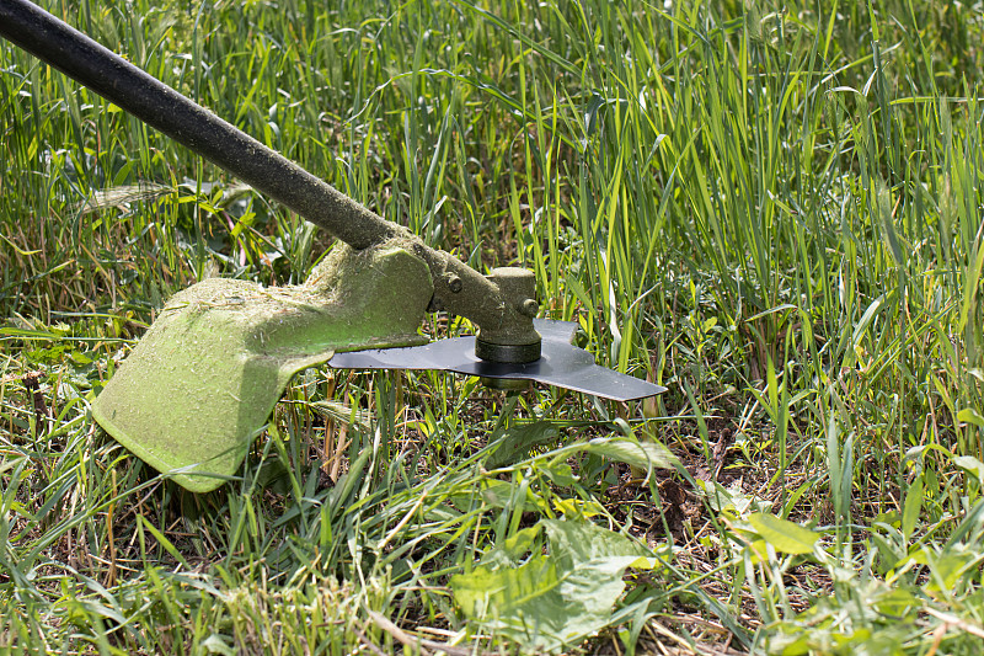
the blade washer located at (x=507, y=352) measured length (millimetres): 49
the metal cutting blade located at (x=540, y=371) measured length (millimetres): 249
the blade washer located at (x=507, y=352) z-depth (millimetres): 1060
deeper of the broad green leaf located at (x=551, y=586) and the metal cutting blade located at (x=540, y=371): metal cutting blade
